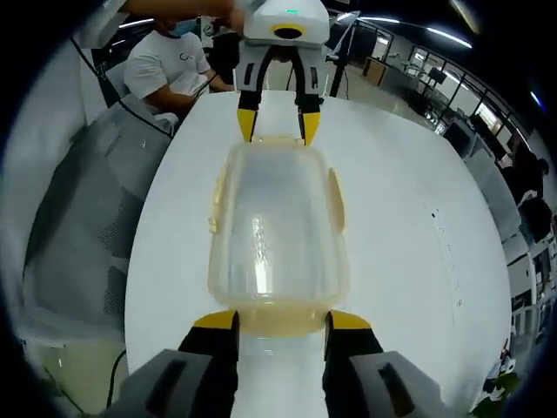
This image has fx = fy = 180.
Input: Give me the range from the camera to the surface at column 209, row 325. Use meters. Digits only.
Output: 0.081
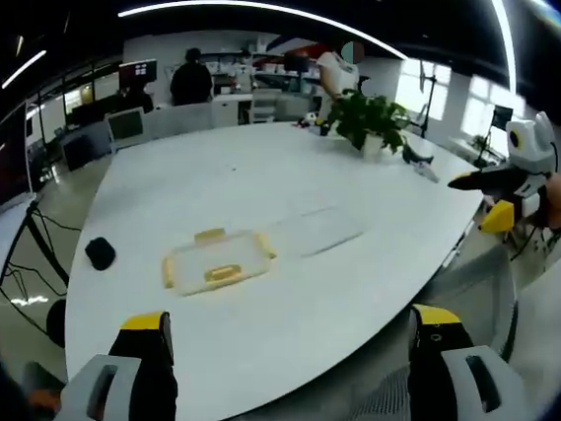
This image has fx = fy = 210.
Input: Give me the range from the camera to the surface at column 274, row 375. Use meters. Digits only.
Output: 0.205
